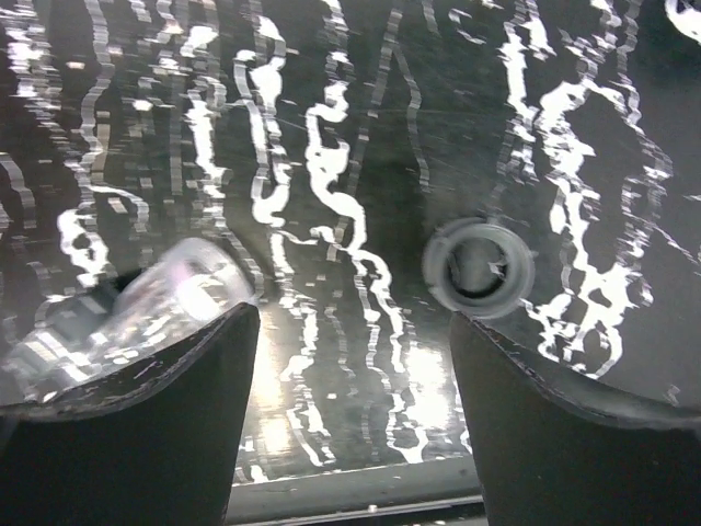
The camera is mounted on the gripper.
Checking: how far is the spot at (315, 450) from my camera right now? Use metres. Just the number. 0.284
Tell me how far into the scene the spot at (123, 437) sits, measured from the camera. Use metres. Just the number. 0.067
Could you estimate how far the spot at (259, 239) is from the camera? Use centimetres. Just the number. 26.9
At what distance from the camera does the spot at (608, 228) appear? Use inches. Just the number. 10.0
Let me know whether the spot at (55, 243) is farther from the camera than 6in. Yes
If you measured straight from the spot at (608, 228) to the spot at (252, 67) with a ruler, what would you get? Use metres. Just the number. 0.234
